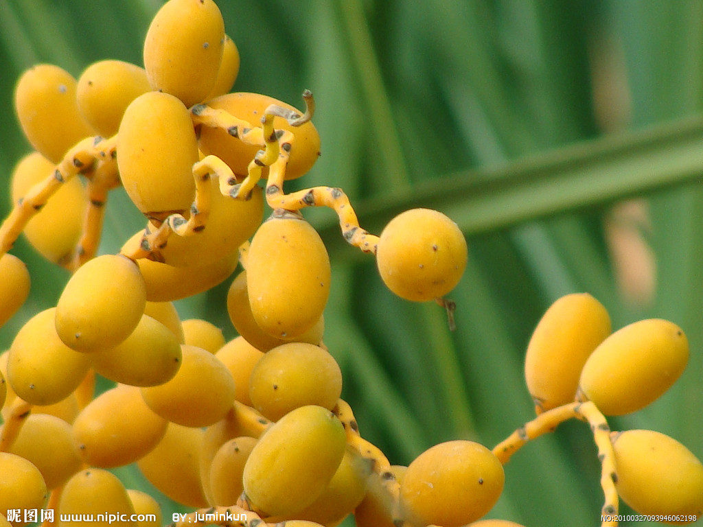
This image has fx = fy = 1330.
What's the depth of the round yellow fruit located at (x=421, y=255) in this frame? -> It's roughly 9.9 inches from the lens.
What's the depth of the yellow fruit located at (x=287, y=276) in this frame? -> It's roughly 10.2 inches from the lens.
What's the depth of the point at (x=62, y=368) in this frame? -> It's roughly 10.8 inches from the lens.
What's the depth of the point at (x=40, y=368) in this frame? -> It's roughly 10.7 inches from the lens.
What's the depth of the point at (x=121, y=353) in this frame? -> It's roughly 10.7 inches from the lens.
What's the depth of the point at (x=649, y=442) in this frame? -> It's roughly 10.9 inches from the lens.
